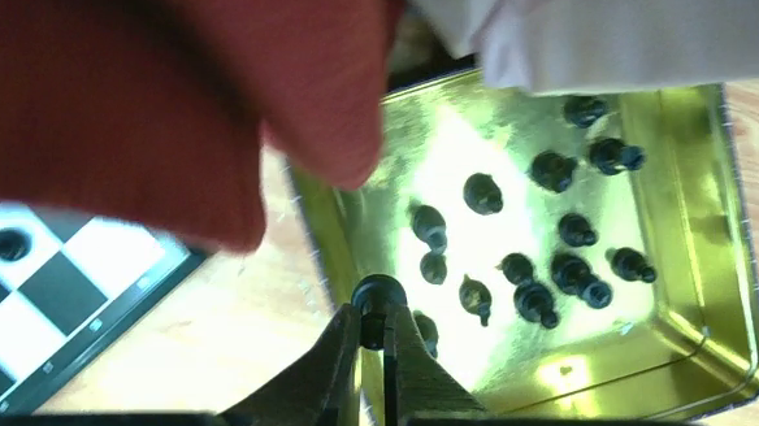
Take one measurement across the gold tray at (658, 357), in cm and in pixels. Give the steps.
True size ~ 18.0 cm
Edges: (314, 241), (750, 248)
Apparent size = sqrt((750 - 314)**2 + (248 - 241)**2) = 436 px
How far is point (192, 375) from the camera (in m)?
0.284
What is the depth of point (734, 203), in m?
0.226
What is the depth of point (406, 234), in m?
0.272
